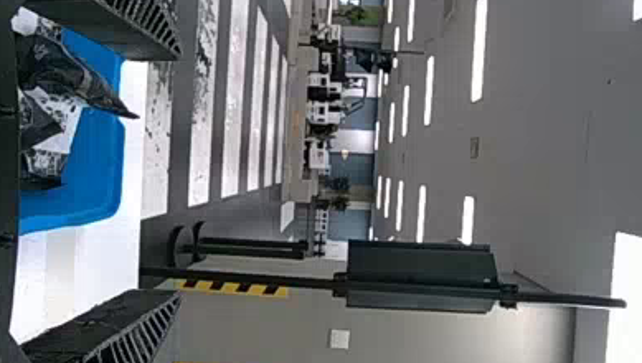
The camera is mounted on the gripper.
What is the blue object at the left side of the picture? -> A plastic bin
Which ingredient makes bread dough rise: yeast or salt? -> Yeast
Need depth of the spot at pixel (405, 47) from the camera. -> about 8.59 m
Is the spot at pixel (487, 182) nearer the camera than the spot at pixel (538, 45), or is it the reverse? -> the spot at pixel (538, 45)
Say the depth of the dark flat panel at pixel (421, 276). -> about 1.69 m
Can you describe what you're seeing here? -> I see a large indoor room turned on its side, with a blue bin of dark packets on a white surface between my black gripper fingers, a dark panel on a stand, a striped floor and rows of ceiling lights.
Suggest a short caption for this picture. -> A sideways view of a large bright workspace, with dark packets in a blue bin beside black gripper fingers.
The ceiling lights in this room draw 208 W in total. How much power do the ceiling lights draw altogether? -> 208 W
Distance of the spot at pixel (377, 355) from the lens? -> about 2.36 m
